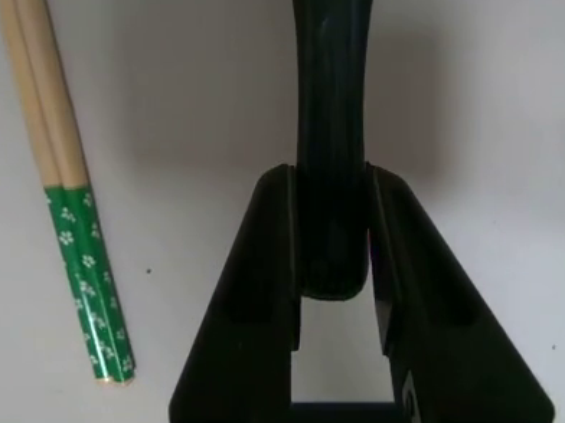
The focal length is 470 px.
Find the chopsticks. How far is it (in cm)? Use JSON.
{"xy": [54, 151], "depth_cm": 16.7}
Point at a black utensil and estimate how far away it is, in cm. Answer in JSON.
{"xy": [327, 94], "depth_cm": 11.4}
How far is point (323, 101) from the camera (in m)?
0.114
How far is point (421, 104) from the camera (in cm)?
16.3
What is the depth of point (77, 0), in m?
0.158
